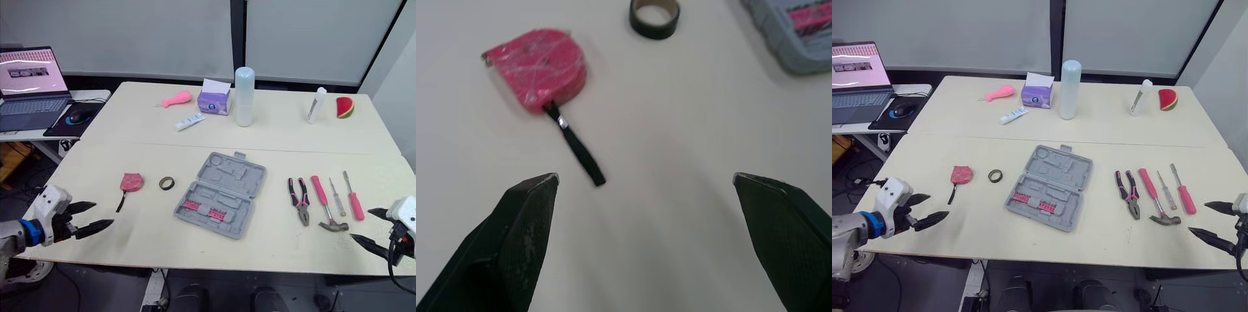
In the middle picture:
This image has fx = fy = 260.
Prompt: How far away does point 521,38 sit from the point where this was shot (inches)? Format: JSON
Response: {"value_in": 7.2}

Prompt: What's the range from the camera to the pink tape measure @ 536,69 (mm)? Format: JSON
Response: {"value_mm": 175}

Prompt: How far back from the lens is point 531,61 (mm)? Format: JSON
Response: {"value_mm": 176}

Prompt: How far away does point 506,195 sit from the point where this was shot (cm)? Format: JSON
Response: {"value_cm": 7.2}

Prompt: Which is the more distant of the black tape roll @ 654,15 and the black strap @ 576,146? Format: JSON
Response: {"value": "black tape roll"}

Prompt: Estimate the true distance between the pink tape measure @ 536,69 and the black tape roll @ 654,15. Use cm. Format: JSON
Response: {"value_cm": 11.5}

